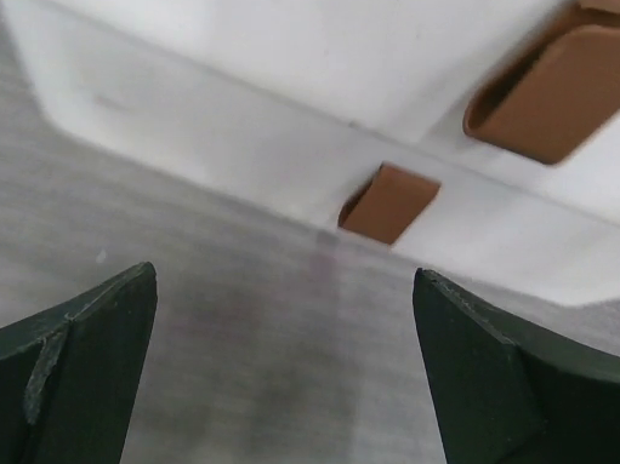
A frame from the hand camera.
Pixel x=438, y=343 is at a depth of 12.6 centimeters.
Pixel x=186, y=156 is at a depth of 17.0 centimeters.
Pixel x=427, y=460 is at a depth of 18.4 centimeters.
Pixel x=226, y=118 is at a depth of 14.0 centimeters.
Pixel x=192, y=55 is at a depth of 11.7 centimeters.
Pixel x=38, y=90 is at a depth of 15.7 centimeters.
